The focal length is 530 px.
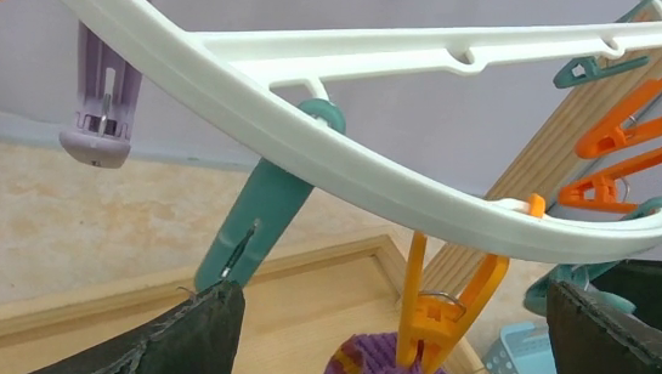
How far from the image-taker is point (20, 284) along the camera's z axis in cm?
52.8

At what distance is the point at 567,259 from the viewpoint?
13.9 cm

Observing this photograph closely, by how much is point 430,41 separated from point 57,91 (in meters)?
0.602

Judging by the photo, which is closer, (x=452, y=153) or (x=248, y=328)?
(x=248, y=328)

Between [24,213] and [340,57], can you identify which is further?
[24,213]

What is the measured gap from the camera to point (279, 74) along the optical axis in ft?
0.410

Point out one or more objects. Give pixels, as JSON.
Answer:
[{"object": "orange clip", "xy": [434, 305]}]

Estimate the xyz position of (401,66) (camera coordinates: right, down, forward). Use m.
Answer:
(0.020, -0.034, 0.149)

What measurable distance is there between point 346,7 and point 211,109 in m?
0.564

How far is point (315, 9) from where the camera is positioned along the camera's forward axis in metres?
0.636

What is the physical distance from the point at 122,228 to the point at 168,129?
0.156 meters

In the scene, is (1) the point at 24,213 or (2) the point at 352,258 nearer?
(1) the point at 24,213

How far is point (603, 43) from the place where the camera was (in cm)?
22.0

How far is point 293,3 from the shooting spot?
626mm

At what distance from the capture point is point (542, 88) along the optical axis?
0.802 m

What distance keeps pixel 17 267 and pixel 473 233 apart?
53.6cm

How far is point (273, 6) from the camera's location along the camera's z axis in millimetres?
625

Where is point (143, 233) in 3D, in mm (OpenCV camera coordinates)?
(-209, 54, 617)
